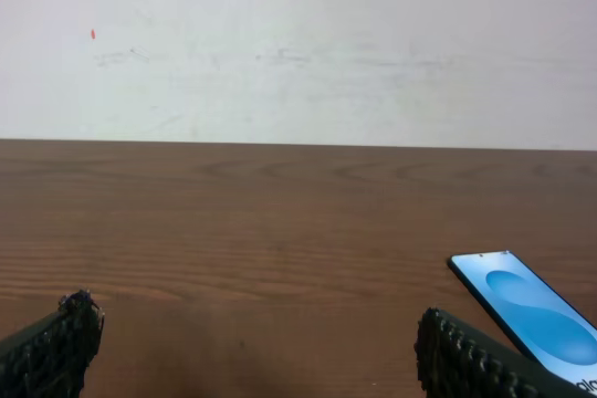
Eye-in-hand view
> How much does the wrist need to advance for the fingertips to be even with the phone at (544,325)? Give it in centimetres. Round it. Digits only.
15
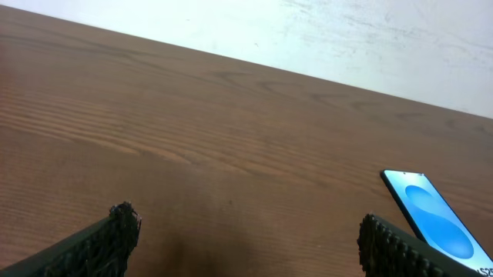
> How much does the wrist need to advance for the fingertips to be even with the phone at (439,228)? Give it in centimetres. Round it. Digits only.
15
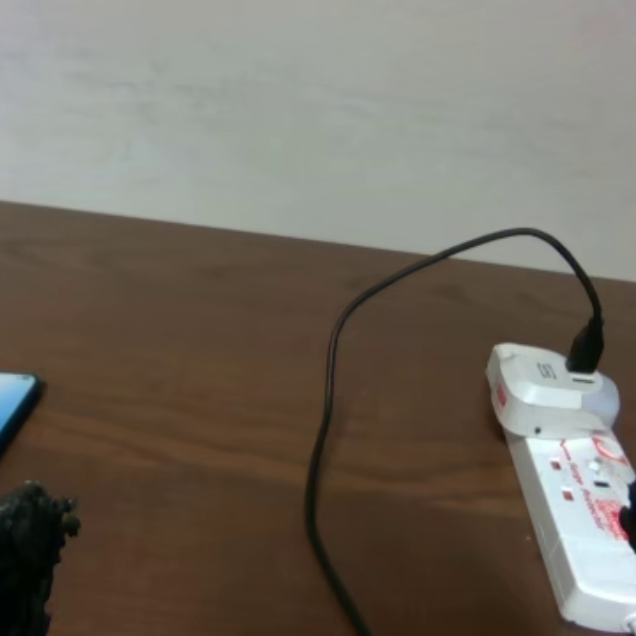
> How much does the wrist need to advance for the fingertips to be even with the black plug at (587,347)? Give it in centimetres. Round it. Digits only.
23
